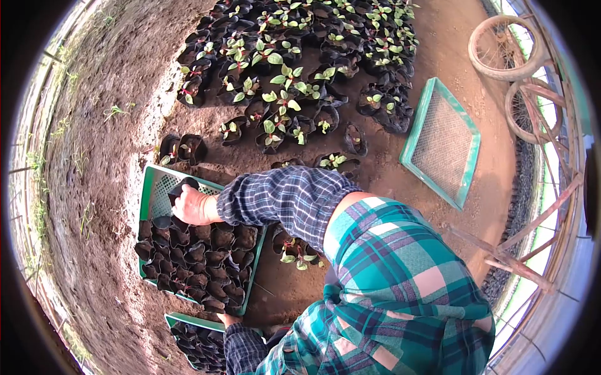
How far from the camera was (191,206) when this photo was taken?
393 millimetres

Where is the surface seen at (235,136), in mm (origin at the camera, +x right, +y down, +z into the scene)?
(-186, -152, 485)

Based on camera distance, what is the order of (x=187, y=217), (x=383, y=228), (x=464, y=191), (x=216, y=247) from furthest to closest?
(x=464, y=191) → (x=216, y=247) → (x=187, y=217) → (x=383, y=228)

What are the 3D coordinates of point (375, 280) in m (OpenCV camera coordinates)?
(0.058, 0.071, 0.139)

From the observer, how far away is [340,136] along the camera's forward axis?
59.5 cm

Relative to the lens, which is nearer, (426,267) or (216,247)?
(426,267)

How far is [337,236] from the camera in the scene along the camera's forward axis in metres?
0.20

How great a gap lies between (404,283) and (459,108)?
0.95 meters

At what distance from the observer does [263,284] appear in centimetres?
61.8

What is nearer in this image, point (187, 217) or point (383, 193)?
point (187, 217)

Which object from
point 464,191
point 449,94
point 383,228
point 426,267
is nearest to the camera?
point 426,267

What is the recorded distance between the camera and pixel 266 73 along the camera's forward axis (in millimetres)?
482

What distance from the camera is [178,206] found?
40.2 cm

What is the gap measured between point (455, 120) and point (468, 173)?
27.5 cm

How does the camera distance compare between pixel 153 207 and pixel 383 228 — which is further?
pixel 153 207

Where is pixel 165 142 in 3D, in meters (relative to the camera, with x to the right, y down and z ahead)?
(-0.399, -0.147, 0.439)

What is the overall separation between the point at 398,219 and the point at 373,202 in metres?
0.04

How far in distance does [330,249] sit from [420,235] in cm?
9.7

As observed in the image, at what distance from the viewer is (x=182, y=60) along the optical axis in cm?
40.8

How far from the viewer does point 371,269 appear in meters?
0.15

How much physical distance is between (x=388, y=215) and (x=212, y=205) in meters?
0.36

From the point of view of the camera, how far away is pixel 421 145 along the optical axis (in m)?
0.63

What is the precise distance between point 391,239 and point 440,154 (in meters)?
0.76
